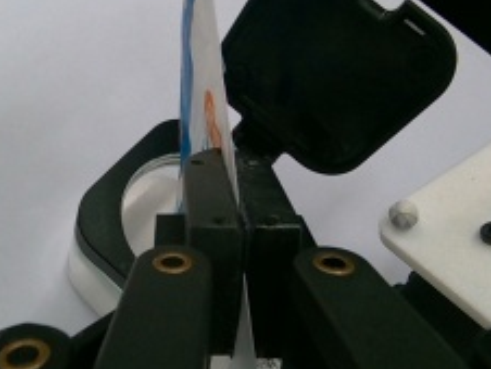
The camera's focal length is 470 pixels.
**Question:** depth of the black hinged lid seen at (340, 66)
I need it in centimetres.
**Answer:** about 16.9 centimetres

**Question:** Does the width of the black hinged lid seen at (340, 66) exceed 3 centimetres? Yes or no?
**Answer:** yes

